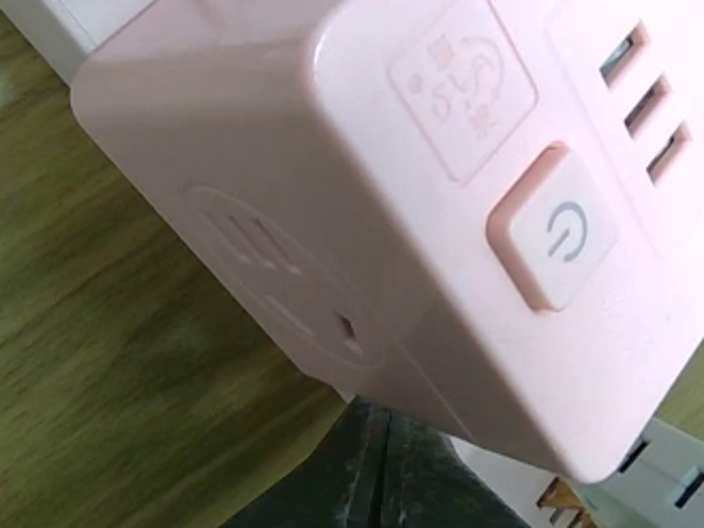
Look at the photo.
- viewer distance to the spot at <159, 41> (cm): 10.3
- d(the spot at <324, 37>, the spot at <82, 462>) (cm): 10.2
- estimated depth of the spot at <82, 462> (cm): 14.8
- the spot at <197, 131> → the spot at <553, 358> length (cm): 4.6
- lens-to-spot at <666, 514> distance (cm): 13.3
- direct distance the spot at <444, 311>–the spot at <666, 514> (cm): 7.5
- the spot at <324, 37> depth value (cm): 7.4
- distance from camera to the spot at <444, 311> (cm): 8.4
